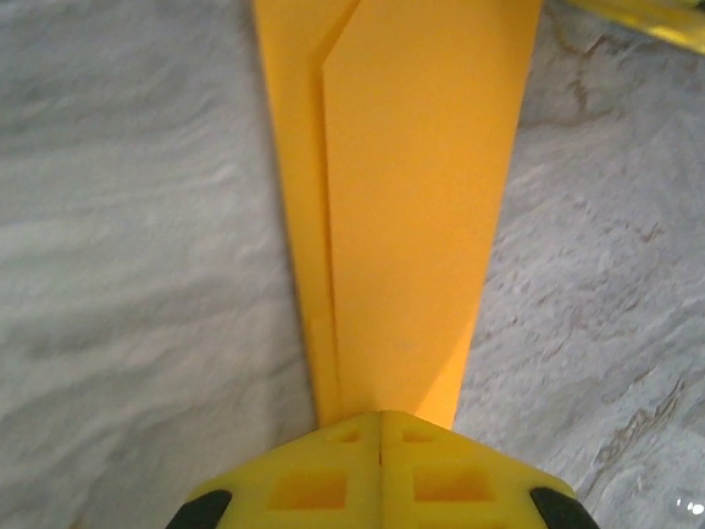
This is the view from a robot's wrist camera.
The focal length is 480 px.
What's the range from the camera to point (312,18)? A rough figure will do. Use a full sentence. The camera is separated from point (312,18) by 7 centimetres.
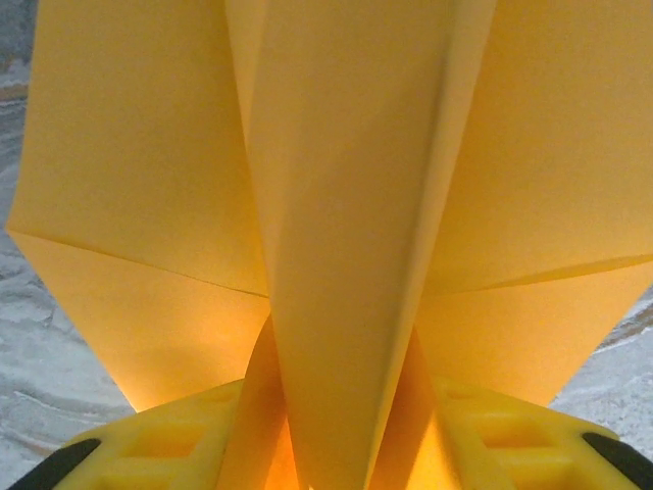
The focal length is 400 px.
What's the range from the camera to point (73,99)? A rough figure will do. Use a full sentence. The camera is separated from point (73,99) by 7 centimetres.
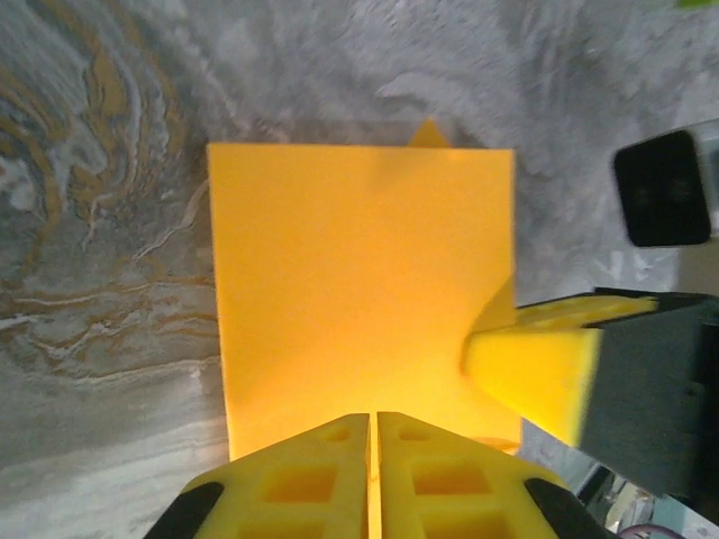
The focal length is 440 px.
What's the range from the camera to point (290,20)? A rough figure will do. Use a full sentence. The camera is separated from point (290,20) by 10 centimetres.
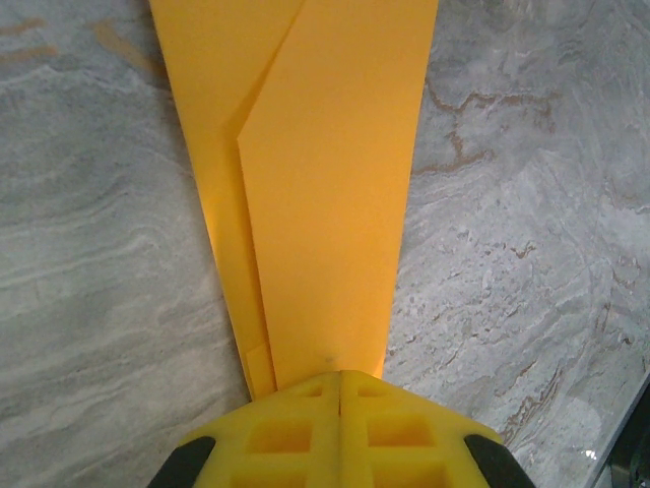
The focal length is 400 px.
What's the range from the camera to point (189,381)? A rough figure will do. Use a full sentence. The camera is separated from point (189,381) by 7 centimetres.
